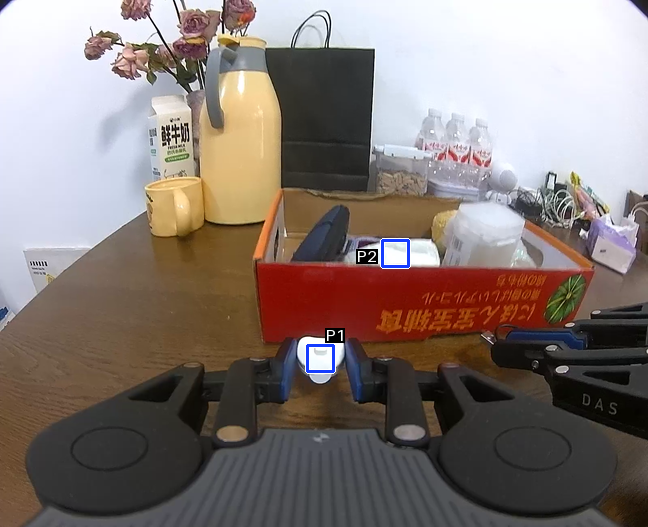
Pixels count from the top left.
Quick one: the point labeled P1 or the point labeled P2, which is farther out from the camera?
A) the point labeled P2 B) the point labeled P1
A) the point labeled P2
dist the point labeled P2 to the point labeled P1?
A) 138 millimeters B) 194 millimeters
A) 138 millimeters
